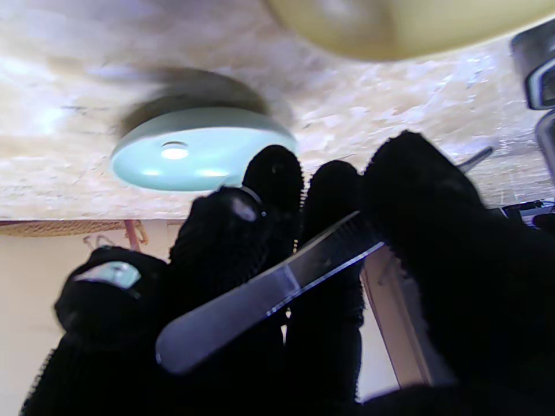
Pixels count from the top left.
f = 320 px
- From the camera, how far is point (x=201, y=122), in cm?
- 12.6 centimeters
- Could you check which is nearer to the camera, point (x=129, y=238) or point (x=26, y=364)?
- Point (x=26, y=364)
- Check if point (x=85, y=189) is closer to camera than point (x=128, y=214).
- Yes
- Please report the distance between the lens and point (x=427, y=211). Use cm.
- 7.0 centimeters
- How far away does point (x=242, y=272) sit from the point where this was shot, in cm?
- 7.3 centimeters
